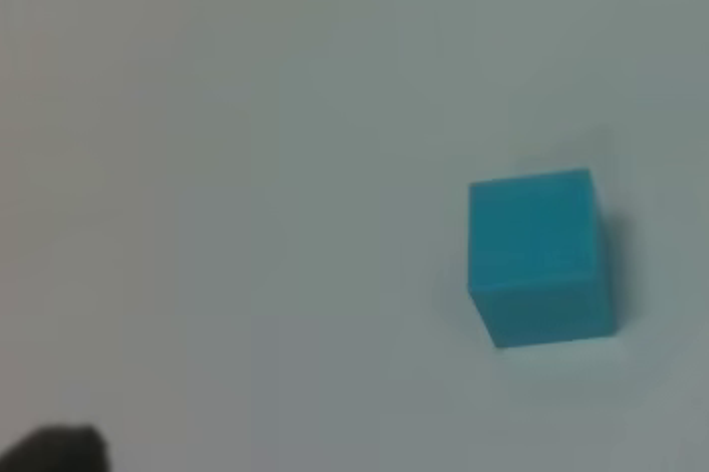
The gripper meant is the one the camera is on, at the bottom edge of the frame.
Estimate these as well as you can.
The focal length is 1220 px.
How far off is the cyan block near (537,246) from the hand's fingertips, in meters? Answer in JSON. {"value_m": 0.254}
